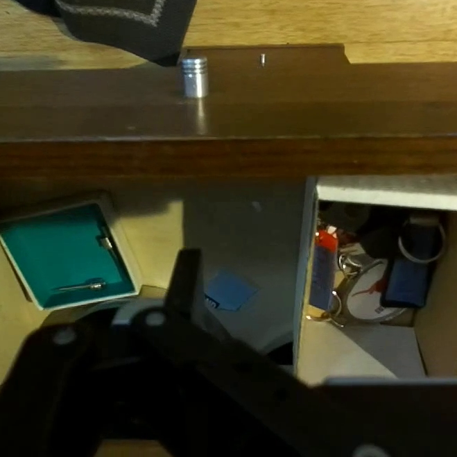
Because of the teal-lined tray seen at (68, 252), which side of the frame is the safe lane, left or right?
right
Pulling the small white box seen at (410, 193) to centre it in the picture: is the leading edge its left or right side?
left
